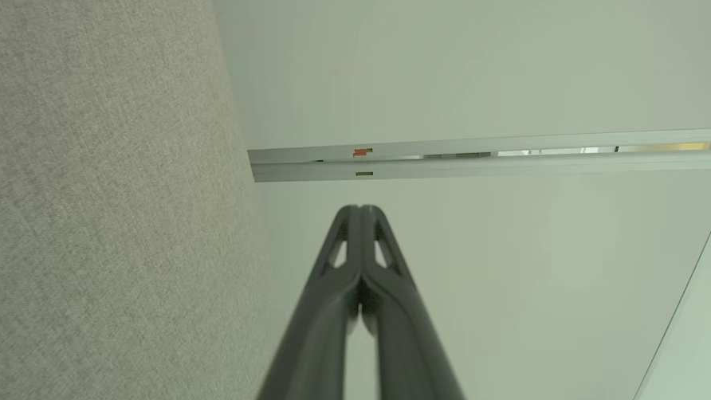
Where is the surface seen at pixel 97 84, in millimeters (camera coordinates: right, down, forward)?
(-136, -61, 198)

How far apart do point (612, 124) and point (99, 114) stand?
0.823m

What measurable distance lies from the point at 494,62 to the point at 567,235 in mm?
434

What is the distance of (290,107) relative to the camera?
2.395 feet

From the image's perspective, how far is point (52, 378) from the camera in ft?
0.546

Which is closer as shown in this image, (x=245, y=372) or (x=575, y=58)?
(x=245, y=372)

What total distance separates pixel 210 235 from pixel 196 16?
0.607 ft

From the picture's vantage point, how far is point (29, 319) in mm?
156

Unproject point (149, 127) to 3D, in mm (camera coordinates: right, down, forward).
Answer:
(-131, -46, 242)

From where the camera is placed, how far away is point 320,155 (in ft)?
2.564

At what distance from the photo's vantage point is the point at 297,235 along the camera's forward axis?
0.879 meters

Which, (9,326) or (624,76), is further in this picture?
(624,76)

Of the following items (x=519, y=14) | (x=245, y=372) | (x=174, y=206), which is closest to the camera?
(x=174, y=206)

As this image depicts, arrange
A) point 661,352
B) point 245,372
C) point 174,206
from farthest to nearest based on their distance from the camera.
point 661,352
point 245,372
point 174,206

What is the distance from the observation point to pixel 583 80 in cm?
69.0

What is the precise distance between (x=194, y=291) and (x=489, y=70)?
61.1 centimetres

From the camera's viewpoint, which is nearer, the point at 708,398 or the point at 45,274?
the point at 45,274

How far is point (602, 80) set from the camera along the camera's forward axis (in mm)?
688

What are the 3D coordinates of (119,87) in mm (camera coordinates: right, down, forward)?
(-134, -65, 215)

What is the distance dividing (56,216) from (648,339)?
1308 millimetres

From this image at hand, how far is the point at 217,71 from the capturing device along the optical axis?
358 mm

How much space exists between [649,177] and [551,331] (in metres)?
0.467

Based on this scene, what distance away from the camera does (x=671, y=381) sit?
3.644 ft
